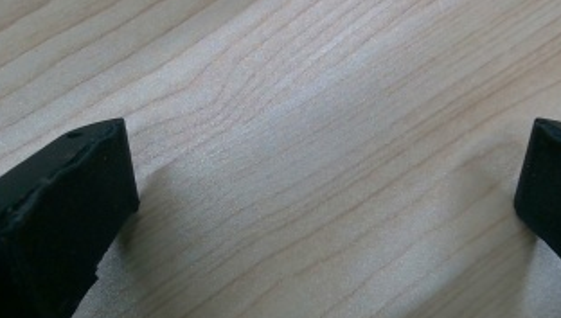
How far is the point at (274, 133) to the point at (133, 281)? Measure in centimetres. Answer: 4.9
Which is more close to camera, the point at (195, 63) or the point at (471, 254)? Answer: point at (471, 254)
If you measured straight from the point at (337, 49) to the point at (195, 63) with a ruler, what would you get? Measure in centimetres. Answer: 4.1
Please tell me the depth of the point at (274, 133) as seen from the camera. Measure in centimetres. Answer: 10.4
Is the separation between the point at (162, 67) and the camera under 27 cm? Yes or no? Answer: Yes
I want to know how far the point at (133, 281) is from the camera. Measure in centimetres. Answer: 9.3
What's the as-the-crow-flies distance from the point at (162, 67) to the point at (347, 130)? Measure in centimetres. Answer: 5.5
